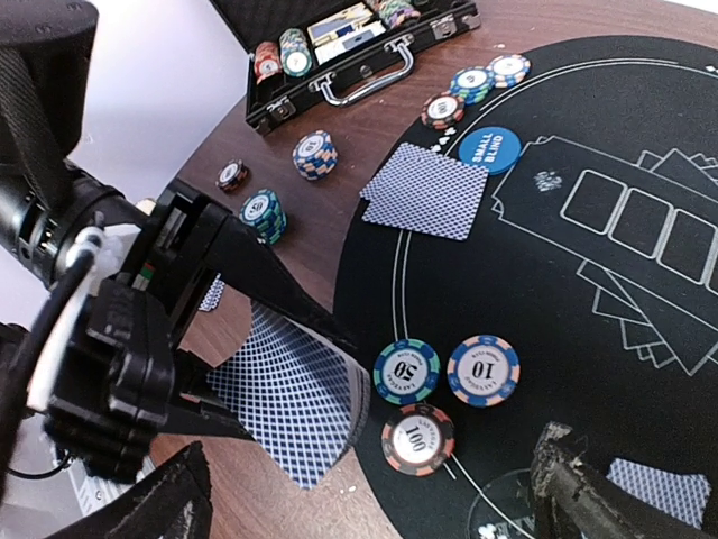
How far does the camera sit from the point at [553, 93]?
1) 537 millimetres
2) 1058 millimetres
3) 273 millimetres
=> 3) 273 millimetres
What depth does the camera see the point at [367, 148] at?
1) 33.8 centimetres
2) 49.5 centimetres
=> 1) 33.8 centimetres
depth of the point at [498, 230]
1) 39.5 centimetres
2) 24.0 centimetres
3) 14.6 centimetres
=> 2) 24.0 centimetres
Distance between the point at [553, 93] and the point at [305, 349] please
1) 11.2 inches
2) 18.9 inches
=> 1) 11.2 inches
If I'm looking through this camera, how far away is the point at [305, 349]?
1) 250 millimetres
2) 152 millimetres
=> 2) 152 millimetres
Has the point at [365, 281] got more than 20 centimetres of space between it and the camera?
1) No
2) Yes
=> 2) Yes
